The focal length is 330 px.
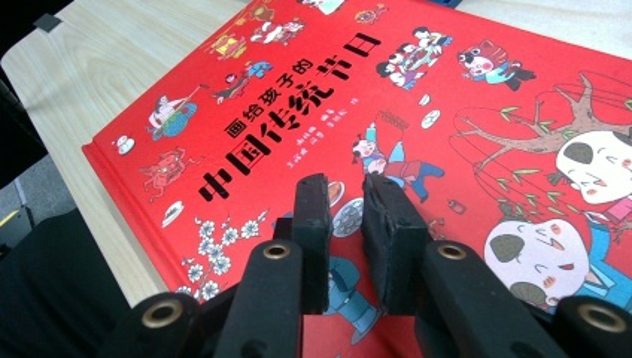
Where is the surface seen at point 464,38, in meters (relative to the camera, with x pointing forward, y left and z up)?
(0.141, -0.065, 0.062)

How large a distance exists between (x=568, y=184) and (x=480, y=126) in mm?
33

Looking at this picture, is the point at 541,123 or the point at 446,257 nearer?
the point at 446,257

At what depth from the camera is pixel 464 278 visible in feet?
0.196

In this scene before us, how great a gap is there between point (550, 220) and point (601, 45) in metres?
0.108

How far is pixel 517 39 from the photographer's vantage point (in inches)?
5.23

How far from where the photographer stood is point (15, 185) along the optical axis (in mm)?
1316

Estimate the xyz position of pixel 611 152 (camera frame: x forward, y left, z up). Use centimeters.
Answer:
(10.2, -9.4, 0.8)

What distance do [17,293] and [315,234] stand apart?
315 mm

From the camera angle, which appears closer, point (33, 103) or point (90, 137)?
point (90, 137)

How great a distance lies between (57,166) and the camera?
22.7 centimetres

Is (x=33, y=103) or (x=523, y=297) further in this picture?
(x=33, y=103)

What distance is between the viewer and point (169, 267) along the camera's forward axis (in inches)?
5.03

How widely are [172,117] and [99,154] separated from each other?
44mm

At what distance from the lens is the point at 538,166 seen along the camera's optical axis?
0.349 feet

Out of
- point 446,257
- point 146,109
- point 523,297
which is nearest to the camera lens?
point 446,257

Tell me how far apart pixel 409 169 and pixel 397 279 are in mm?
55

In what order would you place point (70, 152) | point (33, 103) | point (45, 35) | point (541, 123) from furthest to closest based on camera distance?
1. point (45, 35)
2. point (33, 103)
3. point (70, 152)
4. point (541, 123)

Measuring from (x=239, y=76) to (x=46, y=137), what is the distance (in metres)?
0.188

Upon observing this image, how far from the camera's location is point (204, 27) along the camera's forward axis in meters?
0.261

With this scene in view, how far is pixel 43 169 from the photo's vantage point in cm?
131.7

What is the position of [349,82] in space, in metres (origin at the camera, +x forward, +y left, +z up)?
(0.147, -0.016, 0.043)

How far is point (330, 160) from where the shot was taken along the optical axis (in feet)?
0.427
